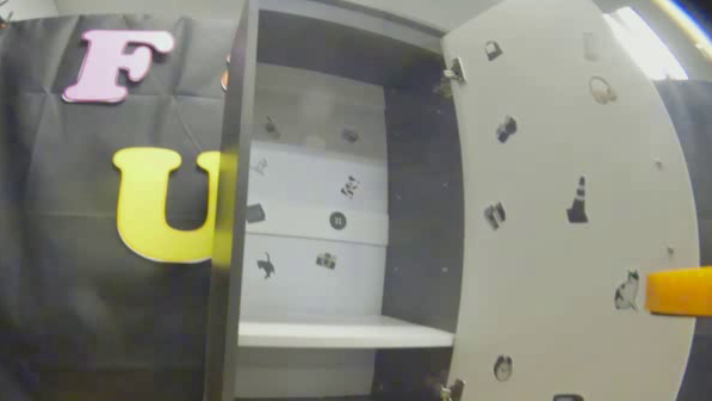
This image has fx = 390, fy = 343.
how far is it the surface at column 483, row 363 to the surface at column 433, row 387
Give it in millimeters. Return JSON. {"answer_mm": 129}
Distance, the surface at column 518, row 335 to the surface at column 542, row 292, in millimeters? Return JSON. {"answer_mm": 73}
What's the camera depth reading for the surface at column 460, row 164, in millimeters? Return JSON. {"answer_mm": 660}
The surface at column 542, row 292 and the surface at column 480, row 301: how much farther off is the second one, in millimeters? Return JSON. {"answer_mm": 102}
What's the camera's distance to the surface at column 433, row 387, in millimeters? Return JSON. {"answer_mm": 571}
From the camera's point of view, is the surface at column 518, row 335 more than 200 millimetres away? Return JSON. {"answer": true}
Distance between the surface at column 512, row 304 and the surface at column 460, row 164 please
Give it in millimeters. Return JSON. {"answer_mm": 285}
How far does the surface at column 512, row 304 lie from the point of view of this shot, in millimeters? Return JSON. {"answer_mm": 484}
